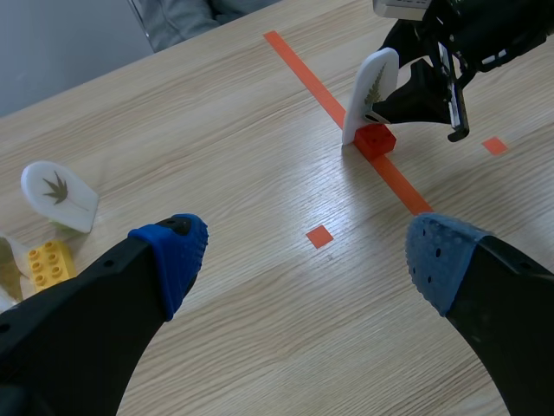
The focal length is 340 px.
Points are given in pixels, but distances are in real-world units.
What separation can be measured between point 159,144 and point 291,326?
27.9cm

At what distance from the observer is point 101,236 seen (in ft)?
1.227

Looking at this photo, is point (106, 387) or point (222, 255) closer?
point (106, 387)

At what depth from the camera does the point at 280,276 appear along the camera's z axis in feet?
1.069

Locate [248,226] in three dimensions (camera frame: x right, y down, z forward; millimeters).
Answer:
(-32, 12, 356)

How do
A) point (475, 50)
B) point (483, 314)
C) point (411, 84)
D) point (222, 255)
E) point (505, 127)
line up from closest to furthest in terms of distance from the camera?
point (483, 314) < point (475, 50) < point (411, 84) < point (222, 255) < point (505, 127)

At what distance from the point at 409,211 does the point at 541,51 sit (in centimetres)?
29.4

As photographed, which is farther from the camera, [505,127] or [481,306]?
[505,127]

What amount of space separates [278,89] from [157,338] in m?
0.330

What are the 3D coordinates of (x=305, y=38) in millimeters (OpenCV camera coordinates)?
(38, -257, 492)

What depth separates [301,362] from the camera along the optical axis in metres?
0.287

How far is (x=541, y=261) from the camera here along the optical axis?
301mm

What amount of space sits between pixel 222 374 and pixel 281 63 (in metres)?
0.396

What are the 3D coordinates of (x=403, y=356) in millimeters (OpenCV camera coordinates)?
(103, 117, 279)

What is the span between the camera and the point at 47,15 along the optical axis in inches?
29.10

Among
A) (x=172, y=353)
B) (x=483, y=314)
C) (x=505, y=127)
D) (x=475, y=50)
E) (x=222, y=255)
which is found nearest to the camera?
(x=483, y=314)

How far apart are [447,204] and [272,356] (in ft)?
0.736

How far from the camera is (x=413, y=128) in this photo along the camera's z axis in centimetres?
39.0

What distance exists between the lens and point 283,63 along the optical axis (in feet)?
1.547

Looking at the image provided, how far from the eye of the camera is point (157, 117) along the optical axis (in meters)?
0.453

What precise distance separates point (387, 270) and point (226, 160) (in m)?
0.218

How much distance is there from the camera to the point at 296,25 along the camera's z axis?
20.05 inches

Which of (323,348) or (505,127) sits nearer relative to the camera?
(323,348)
